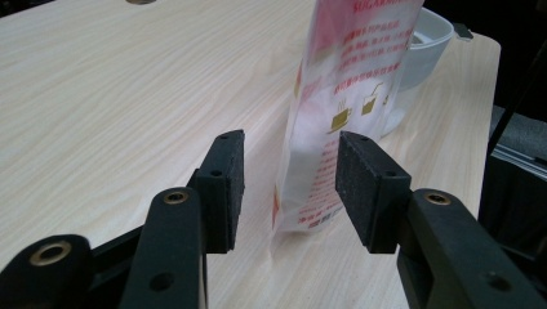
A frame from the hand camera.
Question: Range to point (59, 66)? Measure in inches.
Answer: 12.3 inches

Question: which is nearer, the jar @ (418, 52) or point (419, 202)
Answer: point (419, 202)

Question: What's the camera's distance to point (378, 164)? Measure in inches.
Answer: 3.2 inches

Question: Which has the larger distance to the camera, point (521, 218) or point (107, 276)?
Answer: point (521, 218)

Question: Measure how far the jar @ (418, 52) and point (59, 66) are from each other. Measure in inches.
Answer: 14.3 inches

